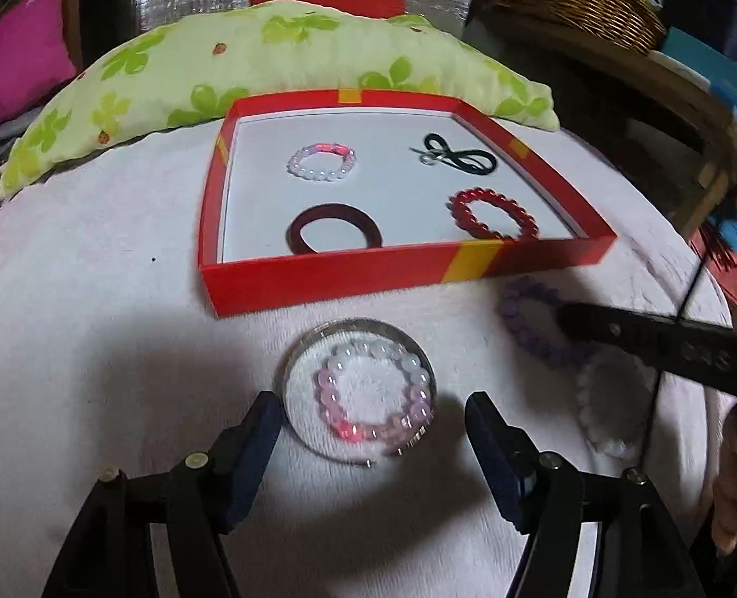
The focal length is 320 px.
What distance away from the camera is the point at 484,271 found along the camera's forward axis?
16.9 centimetres

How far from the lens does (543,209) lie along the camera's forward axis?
0.780 ft

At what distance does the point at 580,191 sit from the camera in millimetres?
304

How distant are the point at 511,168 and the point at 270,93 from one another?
261 millimetres

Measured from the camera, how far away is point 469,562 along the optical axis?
87 mm

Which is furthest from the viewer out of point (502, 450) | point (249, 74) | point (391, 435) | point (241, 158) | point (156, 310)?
point (249, 74)

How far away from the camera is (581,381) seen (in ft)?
0.457

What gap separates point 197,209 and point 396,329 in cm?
15.8

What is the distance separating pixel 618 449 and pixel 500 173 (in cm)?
24.4

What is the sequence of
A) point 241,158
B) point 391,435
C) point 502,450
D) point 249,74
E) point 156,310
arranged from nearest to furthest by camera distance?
1. point 502,450
2. point 391,435
3. point 156,310
4. point 241,158
5. point 249,74

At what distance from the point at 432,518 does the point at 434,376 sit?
6.0 cm

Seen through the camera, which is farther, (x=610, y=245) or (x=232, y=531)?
(x=610, y=245)

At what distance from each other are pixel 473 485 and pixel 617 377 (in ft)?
0.376

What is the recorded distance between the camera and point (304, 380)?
0.128 meters

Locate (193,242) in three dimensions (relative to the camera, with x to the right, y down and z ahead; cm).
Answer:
(-10.6, -3.5, 17.3)

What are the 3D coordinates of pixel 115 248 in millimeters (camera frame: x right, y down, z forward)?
(-167, -35, 163)

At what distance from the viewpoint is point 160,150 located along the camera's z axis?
25.5 centimetres

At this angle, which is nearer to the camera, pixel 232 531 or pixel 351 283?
pixel 232 531

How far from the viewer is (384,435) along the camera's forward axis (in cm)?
11.6

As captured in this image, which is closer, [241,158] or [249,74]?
[241,158]

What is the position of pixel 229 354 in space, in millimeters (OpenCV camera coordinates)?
(-62, 24, 131)

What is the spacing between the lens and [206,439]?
4.18 inches

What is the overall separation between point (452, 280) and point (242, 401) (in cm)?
11.9
